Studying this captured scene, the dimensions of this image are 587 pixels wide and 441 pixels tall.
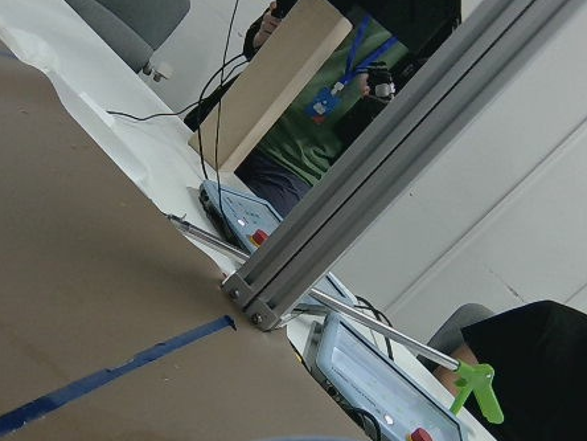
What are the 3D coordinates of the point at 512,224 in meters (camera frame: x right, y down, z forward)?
(0.817, 0.017, 2.356)

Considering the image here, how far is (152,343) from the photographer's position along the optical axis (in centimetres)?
44.2

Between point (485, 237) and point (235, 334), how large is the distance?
78.64 inches

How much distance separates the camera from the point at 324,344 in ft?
2.90

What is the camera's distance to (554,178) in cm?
231.2

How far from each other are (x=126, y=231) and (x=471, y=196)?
2024 millimetres

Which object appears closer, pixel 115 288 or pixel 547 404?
pixel 115 288

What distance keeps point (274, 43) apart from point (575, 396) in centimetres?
100.6

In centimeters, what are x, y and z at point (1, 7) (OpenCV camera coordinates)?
(-54.3, -39.7, 112.2)

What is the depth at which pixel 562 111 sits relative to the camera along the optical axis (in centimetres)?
230.0

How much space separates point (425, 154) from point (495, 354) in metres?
1.04

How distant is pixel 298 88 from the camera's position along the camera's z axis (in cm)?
128.7

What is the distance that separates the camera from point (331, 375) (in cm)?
81.8

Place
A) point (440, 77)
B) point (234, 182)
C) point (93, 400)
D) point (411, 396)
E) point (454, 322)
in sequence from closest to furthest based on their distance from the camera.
point (93, 400), point (440, 77), point (411, 396), point (234, 182), point (454, 322)

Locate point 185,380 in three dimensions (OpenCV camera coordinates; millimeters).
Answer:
(-78, 116, 436)

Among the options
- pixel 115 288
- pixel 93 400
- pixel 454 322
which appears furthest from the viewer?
pixel 454 322

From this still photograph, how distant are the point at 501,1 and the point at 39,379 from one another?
0.44 meters

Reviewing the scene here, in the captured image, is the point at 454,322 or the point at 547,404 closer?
the point at 547,404

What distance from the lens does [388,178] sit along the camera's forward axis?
536 mm

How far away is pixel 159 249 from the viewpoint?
569 mm

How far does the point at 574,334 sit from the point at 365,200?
1.08 meters

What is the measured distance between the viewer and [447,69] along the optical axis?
1.702 feet

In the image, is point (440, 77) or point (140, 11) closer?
point (440, 77)
